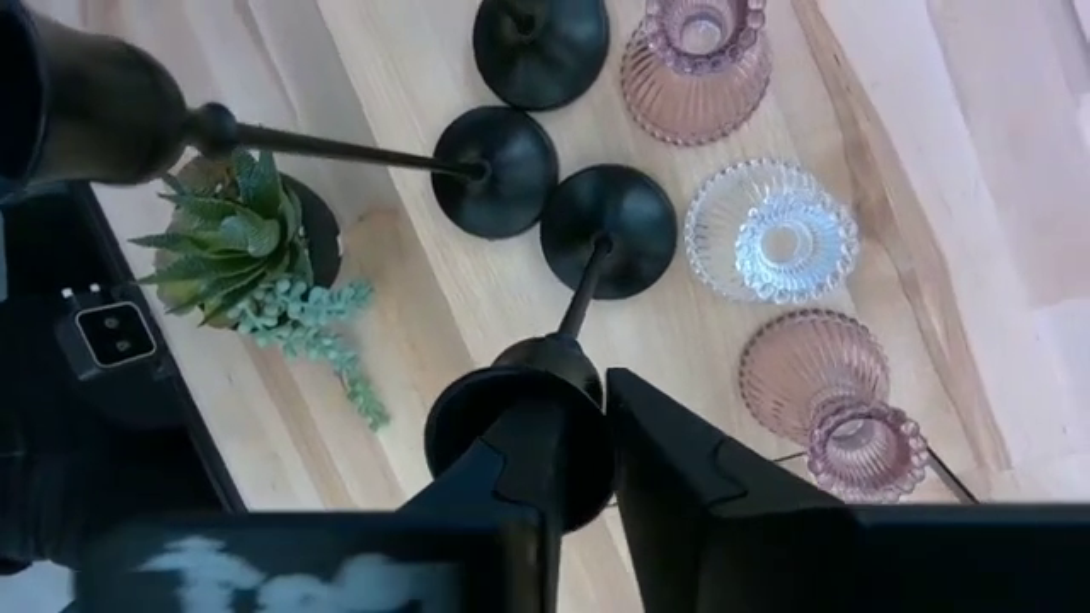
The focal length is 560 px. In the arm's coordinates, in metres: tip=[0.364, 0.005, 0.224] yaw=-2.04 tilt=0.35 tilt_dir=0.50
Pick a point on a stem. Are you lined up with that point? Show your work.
Stem: at (603, 246)
Going straight down, the gripper lands at: (665, 287)
Offset right in the picture ≈ -0.028 m
Offset up in the picture ≈ 0.022 m
Picture right, in the arm's axes = (cos(yaw), sin(yaw)) = (cos(-2.04), sin(-2.04)) = (-0.452, -0.892)
Picture up, in the arm's axes = (-sin(yaw), cos(yaw)) = (0.892, -0.452)
Move = offset right × picture right + offset up × picture up = -0.028 × (-0.452, -0.892) + 0.022 × (0.892, -0.452) = (0.032, 0.015) m
Goal = tip + move = (0.364, 0.005) + (0.032, 0.015) = (0.396, 0.020) m
Distance to move = √(0.032² + 0.015²) = 0.035 m
Lined up (within 0.02 m)? 0.035 ≥ 0.02, so no
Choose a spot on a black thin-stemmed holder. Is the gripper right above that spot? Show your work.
Black thin-stemmed holder: at (539, 36)
Going straight down, the gripper lands at: (665, 287)
Offset right in the picture ≈ -0.061 m
Offset up in the picture ≈ 0.120 m
Picture right, in the arm's axes = (cos(yaw), sin(yaw)) = (cos(-2.04), sin(-2.04)) = (-0.452, -0.892)
Picture up, in the arm's axes = (-sin(yaw), cos(yaw)) = (0.892, -0.452)
Move = offset right × picture right + offset up × picture up = -0.061 × (-0.452, -0.892) + 0.120 × (0.892, -0.452) = (0.135, 0.000) m
Goal = tip + move = (0.364, 0.005) + (0.135, 0.000) = (0.499, 0.005) m
Distance to move = √(0.135² + 0.000²) = 0.135 m
Lined up (within 0.02 m)? 0.135 ≥ 0.02, so no
